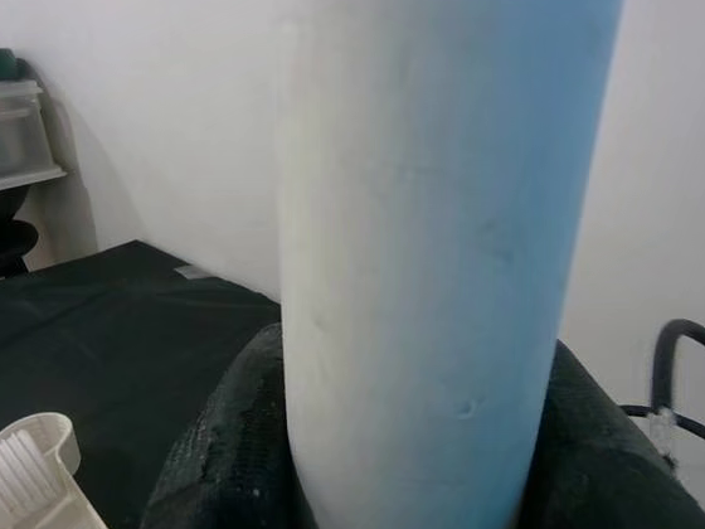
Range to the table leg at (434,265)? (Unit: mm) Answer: Its depth is about 53 millimetres.
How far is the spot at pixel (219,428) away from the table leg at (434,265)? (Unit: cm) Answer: Just about 3.4 centimetres.
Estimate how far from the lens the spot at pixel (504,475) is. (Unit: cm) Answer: It's about 6.1 centimetres away.
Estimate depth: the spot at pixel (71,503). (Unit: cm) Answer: Close to 34.6 centimetres.
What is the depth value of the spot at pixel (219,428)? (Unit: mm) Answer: Its depth is about 64 millimetres.
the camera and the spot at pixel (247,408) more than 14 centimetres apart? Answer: No.
